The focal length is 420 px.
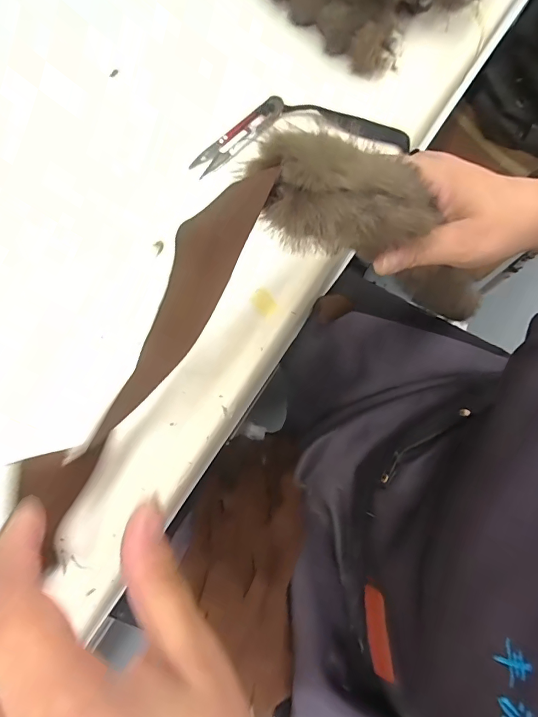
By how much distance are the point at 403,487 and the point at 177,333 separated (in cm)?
23.6

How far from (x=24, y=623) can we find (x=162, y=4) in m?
0.61

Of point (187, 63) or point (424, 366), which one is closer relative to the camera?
point (424, 366)

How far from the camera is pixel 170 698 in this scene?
12.6 cm

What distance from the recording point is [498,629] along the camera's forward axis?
0.629ft

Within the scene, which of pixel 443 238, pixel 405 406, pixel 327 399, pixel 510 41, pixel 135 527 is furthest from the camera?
pixel 510 41

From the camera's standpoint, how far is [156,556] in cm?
14.7

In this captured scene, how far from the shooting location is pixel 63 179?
0.69 metres

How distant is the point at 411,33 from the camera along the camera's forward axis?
40.6cm

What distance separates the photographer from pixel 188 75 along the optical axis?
0.54 m

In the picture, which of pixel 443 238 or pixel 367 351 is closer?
pixel 443 238

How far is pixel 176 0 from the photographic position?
481 millimetres

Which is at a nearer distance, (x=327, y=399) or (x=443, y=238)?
(x=443, y=238)

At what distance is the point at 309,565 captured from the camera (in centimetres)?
39.4

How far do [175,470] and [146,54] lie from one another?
54.1 centimetres

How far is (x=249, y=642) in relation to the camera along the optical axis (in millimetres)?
351

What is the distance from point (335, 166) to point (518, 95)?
778 mm

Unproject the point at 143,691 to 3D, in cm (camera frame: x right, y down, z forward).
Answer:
(-3.7, 9.7, 12.4)

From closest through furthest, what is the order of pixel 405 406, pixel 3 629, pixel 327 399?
pixel 3 629 → pixel 405 406 → pixel 327 399

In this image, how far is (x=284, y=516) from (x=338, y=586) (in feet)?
0.25

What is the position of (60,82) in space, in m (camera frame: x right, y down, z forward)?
(-0.299, -0.395, 0.607)

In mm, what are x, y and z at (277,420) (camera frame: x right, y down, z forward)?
(11, 81, 550)

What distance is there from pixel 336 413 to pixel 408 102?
352 mm
